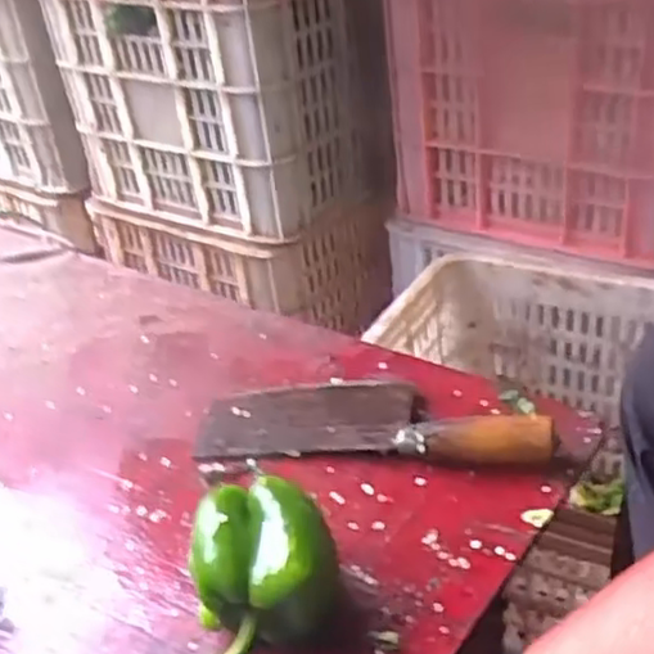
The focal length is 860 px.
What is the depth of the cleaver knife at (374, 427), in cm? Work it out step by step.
Opposite edges: (201, 420), (551, 420)
True size across the line of sight ~ 24.2 cm
Size in pixels = 551 - 201 = 350 px
Distance from the camera = focal length * true size / size in pixels = 860 * 24.2 / 350 = 59.5 cm
